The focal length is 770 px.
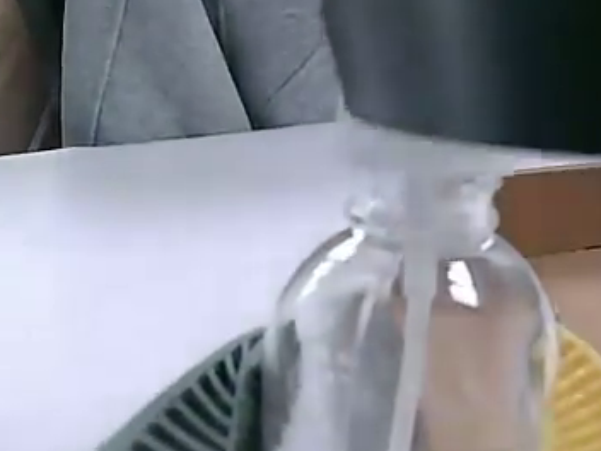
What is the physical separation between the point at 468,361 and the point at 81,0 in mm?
526

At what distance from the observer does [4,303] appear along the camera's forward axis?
16.72 inches

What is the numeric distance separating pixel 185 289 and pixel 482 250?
0.32m

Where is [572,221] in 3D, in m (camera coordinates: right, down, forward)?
(0.146, -0.002, 0.401)

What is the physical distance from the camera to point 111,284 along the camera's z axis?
1.386ft

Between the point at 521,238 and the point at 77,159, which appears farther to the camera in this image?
the point at 77,159

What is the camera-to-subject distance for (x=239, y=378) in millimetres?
115

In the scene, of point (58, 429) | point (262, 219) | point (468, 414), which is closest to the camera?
point (468, 414)

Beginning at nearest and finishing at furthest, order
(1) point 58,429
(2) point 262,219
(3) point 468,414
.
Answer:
(3) point 468,414
(1) point 58,429
(2) point 262,219

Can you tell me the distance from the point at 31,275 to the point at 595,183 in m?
0.31

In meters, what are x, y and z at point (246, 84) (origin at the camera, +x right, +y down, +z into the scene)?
(-0.041, -0.107, 0.587)

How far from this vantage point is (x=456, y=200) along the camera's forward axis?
0.319ft

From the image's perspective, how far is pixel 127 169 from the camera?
51.3 centimetres

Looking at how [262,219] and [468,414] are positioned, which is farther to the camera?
[262,219]

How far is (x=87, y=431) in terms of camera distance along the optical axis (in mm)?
347

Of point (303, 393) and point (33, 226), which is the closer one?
point (303, 393)

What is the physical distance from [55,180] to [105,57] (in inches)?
4.42

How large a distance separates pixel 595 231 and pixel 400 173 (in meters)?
0.34

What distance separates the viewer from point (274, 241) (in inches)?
16.96

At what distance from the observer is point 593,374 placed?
0.11m

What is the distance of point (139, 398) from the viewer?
356 millimetres

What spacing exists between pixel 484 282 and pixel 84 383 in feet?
0.99

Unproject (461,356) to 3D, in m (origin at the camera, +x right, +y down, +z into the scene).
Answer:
(0.021, 0.017, 0.098)
